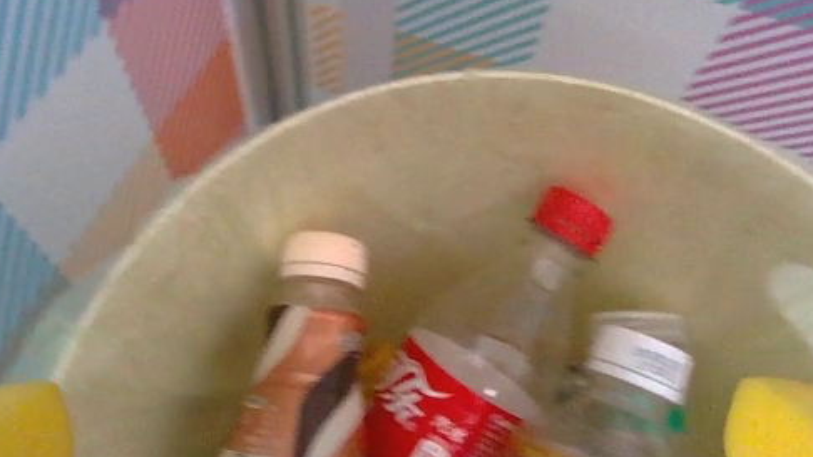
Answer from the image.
[request] When swapping the white label located at x=626, y=355 and the bottle located at x=474, y=372, which object travels toward the right of the frame: the white label located at x=626, y=355 or the bottle located at x=474, y=372?
[a] the bottle
[b] the white label
[reply] a
[request] Suppose someone at the camera is told the bottle located at x=474, y=372 is rightward of the white label located at x=626, y=355. Were they told the truth?
[a] yes
[b] no
[reply] b
